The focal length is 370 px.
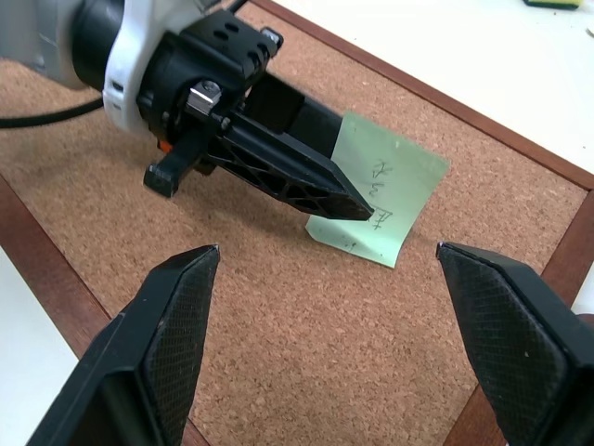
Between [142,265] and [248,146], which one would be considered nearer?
[248,146]

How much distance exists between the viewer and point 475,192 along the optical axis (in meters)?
0.224

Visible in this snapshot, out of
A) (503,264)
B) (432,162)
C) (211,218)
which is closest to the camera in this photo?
(503,264)

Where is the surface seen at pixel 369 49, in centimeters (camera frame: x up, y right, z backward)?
(16.8, 7.5, -35.2)

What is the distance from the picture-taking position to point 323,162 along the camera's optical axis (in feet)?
0.506

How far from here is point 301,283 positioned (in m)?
0.174

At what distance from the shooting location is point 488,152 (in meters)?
0.249

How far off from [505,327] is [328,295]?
10.4cm

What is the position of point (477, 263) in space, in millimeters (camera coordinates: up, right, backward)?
(-9, 43, -84)

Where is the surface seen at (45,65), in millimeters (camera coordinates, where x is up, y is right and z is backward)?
(64, -101, -147)

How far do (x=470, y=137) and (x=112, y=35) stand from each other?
229 millimetres

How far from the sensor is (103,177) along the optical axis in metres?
0.200

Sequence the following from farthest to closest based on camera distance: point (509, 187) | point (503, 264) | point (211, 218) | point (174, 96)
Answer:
point (509, 187) > point (211, 218) > point (174, 96) > point (503, 264)

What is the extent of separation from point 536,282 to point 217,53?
12.3 centimetres

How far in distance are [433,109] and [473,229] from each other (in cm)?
11.3

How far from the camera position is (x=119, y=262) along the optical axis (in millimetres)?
170

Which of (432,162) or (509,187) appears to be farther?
(509,187)

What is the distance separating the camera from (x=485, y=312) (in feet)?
0.262

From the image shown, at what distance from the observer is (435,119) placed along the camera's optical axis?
26.7cm

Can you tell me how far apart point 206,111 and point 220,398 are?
0.359 ft

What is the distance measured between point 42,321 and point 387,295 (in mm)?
154

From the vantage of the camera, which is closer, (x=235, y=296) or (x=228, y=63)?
(x=228, y=63)

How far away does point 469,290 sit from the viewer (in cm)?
8.9
